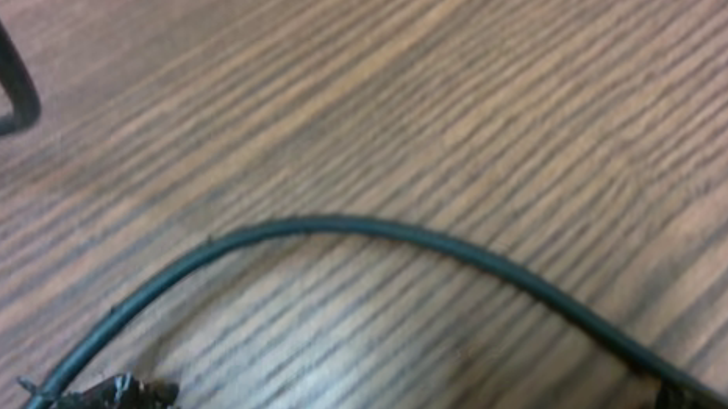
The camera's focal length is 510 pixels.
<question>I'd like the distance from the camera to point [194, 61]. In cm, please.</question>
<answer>The camera is 13.9 centimetres from point [194, 61].</answer>
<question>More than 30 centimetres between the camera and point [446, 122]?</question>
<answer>no</answer>
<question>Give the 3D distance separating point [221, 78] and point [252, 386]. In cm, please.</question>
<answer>Straight line: 7.8 centimetres.</answer>
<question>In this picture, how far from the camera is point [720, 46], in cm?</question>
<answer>Looks like 12.6 centimetres.</answer>
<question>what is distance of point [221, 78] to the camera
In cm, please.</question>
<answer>Maybe 13.5 centimetres.</answer>
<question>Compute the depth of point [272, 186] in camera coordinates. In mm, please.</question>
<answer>I'd estimate 120 millimetres.</answer>
